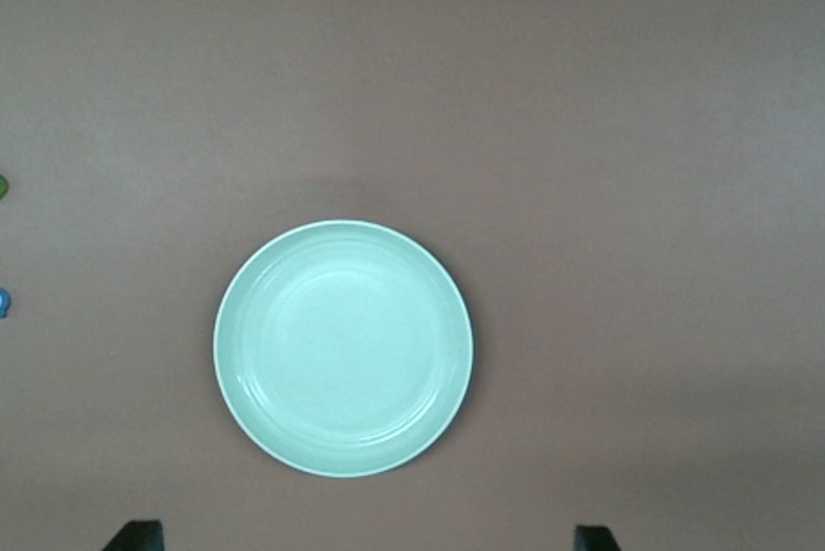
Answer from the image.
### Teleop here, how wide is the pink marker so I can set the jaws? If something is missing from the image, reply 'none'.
none

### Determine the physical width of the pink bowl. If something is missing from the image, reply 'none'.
none

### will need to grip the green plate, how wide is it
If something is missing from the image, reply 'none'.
201 mm

